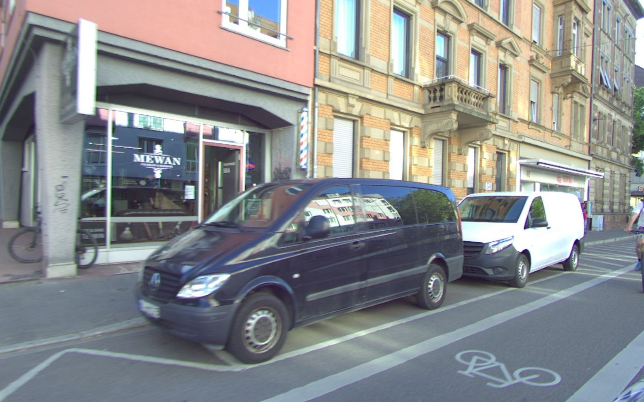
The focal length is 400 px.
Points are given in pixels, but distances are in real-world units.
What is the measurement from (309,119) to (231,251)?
6711 mm

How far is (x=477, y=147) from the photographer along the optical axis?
16.8m

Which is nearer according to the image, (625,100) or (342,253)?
(342,253)

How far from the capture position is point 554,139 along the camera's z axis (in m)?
21.9

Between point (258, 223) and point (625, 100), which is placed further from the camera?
point (625, 100)

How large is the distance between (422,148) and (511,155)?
23.2ft

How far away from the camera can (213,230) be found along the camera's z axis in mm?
4320

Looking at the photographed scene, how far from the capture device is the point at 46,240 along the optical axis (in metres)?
6.49

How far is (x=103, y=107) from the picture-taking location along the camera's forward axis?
784 centimetres

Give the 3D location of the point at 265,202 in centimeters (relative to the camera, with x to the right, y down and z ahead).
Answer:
(-66, 2, 466)

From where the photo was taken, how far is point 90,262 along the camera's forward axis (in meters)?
7.29

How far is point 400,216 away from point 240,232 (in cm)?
243

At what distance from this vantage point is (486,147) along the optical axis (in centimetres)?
1675

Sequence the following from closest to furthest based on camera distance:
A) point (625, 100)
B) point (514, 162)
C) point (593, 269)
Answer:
point (593, 269)
point (514, 162)
point (625, 100)

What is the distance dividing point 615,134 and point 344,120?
90.2 feet

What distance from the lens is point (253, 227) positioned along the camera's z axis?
4148mm

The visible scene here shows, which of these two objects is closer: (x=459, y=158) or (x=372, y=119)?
(x=372, y=119)

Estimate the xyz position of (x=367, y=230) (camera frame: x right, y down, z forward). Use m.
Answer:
(0.55, 0.35, 4.96)

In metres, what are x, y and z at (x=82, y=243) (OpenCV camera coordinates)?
(-4.56, 0.77, 7.40)

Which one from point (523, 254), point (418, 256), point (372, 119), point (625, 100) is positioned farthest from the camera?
point (625, 100)

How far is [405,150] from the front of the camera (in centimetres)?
1349

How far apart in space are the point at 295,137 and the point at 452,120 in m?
5.68

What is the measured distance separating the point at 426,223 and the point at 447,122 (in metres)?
7.97
